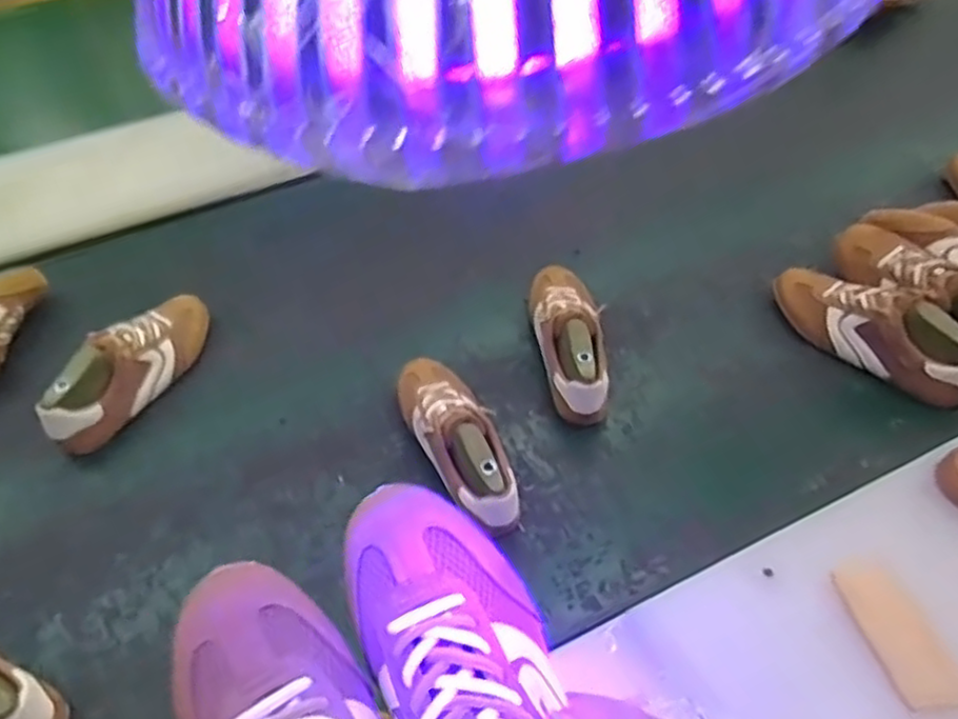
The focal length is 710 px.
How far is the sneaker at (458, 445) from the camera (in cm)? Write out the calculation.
Opposite edges: (410, 360), (513, 529)
Real size parallel to the image plane: about 22.2 cm
Size in pixels = sqrt((513 - 410)^2 + (529 - 360)^2) = 198 px
Depth = focal length * real size / size in pixels = 710 * 22.2 / 198 = 79.6 cm
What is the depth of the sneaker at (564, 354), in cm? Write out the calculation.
Opposite edges: (551, 264), (593, 423)
Real size parallel to the image plane: about 20.9 cm
Size in pixels = sqrt((593 - 551)^2 + (423 - 264)^2) = 164 px
Depth = focal length * real size / size in pixels = 710 * 20.9 / 164 = 90.5 cm
